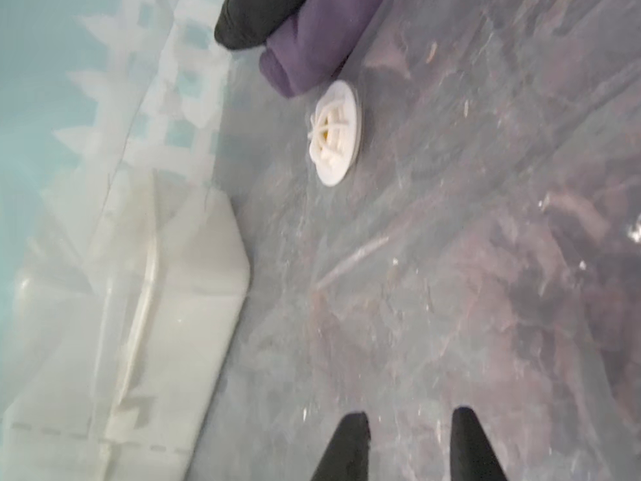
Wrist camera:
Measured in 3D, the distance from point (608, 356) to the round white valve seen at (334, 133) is 17.1 cm.
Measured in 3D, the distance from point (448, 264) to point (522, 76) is 7.0 cm.
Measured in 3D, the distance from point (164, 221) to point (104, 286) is 6.0 cm.
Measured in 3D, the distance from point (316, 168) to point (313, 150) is 1.4 cm.
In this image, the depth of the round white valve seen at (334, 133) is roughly 23.8 cm.
